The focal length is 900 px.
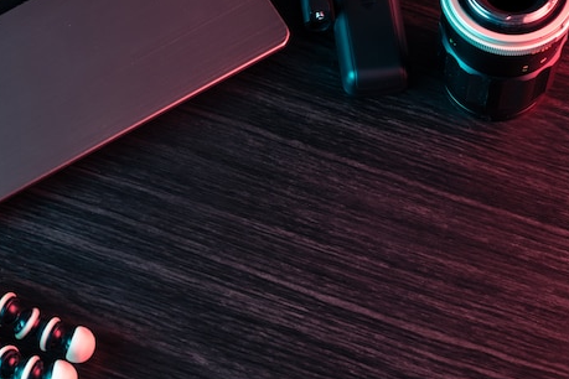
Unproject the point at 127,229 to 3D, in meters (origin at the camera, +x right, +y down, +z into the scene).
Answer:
(-0.11, 0.03, 0.64)

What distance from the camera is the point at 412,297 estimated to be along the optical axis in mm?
605

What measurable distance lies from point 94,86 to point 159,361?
20cm

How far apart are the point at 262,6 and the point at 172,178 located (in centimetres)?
14

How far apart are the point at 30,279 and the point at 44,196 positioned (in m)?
0.06

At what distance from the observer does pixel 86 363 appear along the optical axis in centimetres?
61

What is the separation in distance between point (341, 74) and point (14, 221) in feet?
0.84

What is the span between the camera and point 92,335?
61 centimetres

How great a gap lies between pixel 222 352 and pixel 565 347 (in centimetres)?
23

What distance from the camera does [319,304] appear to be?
2.00ft

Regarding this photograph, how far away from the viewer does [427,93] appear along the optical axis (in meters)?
0.65

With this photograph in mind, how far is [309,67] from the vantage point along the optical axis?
0.66 m

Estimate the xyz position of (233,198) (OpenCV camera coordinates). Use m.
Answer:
(-0.04, 0.01, 0.64)

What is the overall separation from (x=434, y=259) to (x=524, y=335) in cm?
8

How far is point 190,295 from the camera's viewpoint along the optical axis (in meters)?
0.62

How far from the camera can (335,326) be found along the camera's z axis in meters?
0.60

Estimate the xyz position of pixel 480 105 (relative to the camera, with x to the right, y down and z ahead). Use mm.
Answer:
(135, -57, 621)

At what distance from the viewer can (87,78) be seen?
2.12ft
